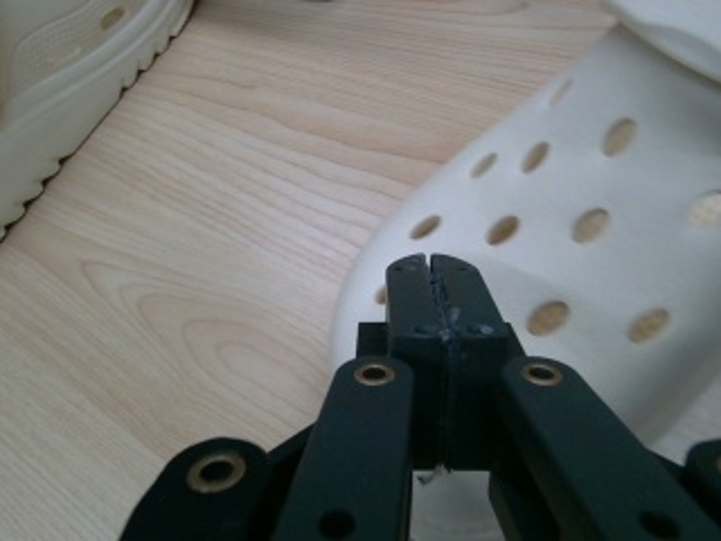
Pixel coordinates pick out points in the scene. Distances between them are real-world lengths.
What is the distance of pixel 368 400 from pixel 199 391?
0.153 meters

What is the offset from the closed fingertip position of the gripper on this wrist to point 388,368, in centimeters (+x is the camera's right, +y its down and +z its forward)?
(-1.1, 0.8, -3.9)

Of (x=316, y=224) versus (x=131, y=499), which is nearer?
(x=131, y=499)

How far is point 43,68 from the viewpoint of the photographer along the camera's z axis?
10.56 inches

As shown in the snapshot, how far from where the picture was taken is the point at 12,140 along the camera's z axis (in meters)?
0.264

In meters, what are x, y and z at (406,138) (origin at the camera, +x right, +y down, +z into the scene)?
(0.022, -0.062, 0.230)

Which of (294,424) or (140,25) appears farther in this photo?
(140,25)

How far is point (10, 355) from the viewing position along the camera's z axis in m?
0.237

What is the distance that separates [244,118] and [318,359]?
0.147 meters

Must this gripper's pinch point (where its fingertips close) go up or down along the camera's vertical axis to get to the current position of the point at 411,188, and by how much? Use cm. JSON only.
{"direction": "up", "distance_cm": 4.3}

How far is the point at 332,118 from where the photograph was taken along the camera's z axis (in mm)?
250

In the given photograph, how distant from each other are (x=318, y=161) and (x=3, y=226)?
177 mm

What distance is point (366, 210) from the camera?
0.218m

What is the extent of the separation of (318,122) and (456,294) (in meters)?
0.185

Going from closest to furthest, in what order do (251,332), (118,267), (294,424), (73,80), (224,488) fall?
(224,488) < (294,424) < (251,332) < (118,267) < (73,80)

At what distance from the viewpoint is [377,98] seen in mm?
248

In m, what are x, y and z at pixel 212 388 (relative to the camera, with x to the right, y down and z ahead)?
(-0.059, 0.047, 0.199)

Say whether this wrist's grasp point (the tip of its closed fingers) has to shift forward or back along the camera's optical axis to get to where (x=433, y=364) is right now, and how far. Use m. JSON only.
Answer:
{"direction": "back", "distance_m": 0.034}

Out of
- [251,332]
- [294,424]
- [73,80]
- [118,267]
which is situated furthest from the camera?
[73,80]

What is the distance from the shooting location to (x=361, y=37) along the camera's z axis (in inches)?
10.75

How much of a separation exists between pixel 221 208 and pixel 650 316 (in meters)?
0.196

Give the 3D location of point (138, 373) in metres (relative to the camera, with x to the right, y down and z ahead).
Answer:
(-0.094, 0.043, 0.213)

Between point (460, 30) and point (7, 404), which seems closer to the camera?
point (7, 404)

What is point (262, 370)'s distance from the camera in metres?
0.197

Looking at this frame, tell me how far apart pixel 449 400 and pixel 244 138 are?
0.218m

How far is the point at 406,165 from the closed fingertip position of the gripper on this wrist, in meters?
0.124

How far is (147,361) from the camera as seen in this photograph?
21.4 cm
